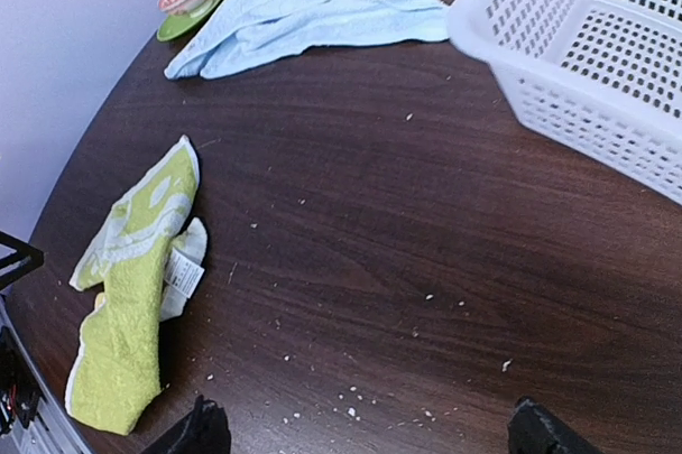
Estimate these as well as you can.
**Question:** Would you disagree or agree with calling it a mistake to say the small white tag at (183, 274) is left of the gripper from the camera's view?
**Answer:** disagree

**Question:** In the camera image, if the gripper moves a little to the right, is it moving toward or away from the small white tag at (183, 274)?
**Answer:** away from

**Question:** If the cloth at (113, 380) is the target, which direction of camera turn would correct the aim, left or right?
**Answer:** left

